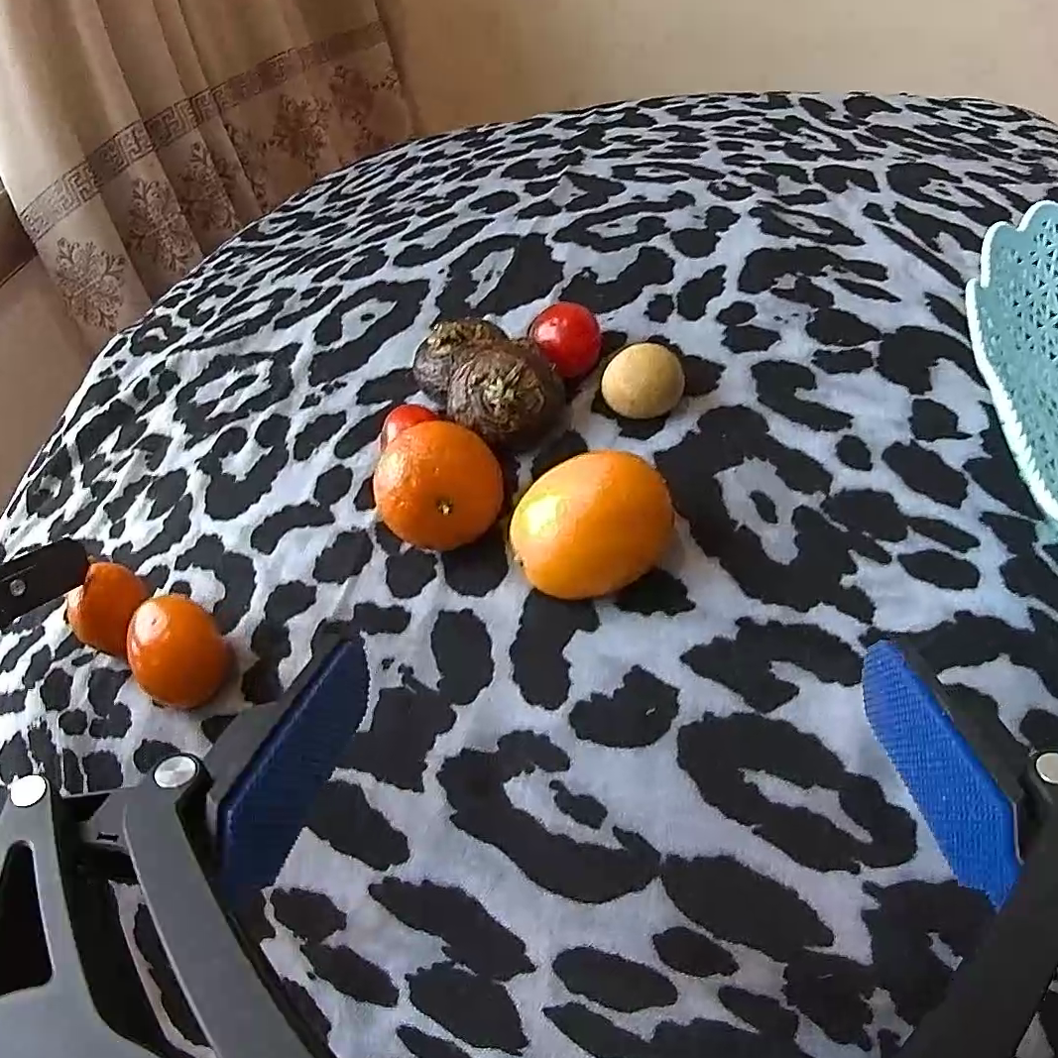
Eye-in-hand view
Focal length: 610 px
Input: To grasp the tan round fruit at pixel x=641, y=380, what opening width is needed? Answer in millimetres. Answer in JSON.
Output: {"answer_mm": 29}
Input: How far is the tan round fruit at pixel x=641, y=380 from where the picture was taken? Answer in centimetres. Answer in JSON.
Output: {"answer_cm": 20.2}
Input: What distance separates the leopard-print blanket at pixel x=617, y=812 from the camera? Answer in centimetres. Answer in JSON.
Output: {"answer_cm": 12.7}
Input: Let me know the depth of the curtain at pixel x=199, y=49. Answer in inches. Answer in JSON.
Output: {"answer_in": 22.6}
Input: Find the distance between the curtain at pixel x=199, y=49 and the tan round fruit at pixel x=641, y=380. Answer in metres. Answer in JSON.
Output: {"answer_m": 0.921}
